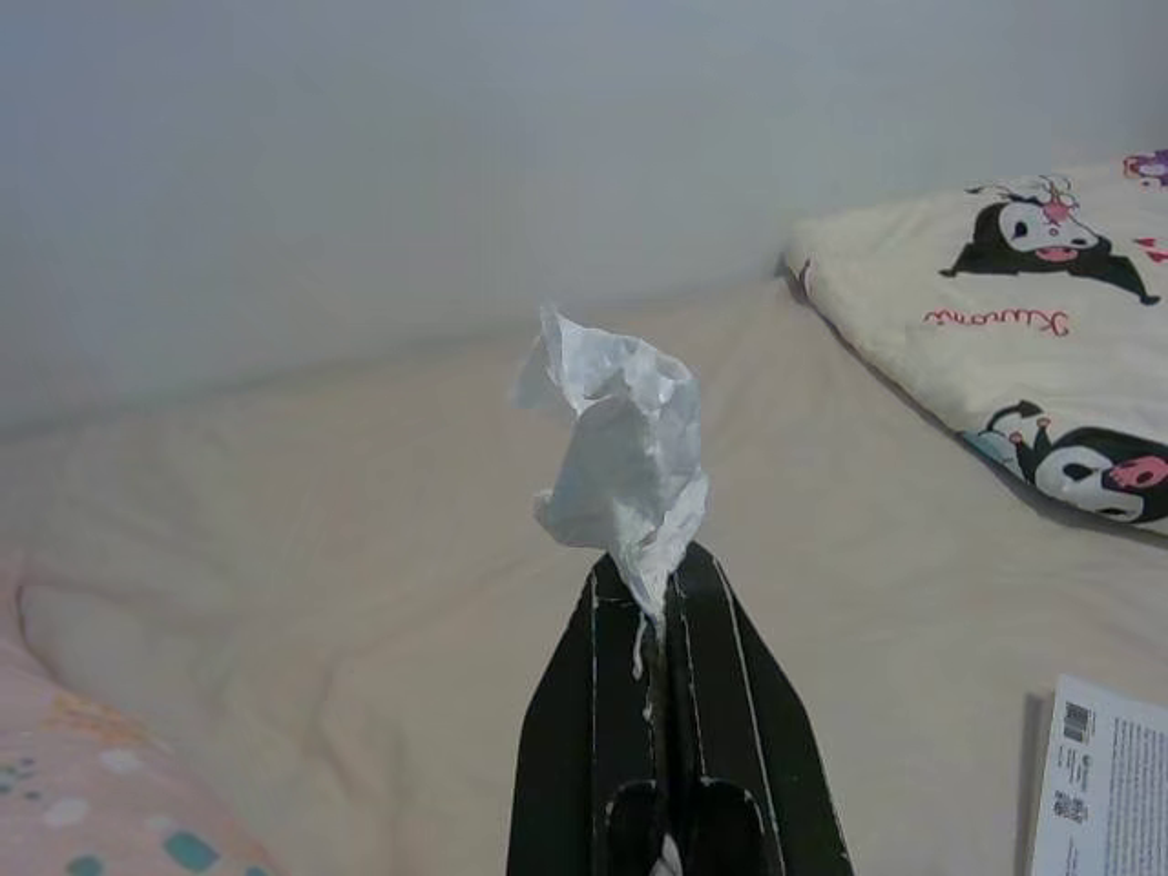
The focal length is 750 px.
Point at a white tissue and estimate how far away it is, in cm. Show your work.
Position in the image: (626, 497)
Endpoints: (577, 544), (646, 344)
Size in the image = √((646 − 577)² + (544 − 344)²) = 212 px
True size ≈ 2.7 cm
Depth = focal length × true size / size in the image = 750 × 2.7 / 212 = 9.6 cm
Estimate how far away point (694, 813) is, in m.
0.072
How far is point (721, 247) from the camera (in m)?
0.915
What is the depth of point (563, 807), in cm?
6.8
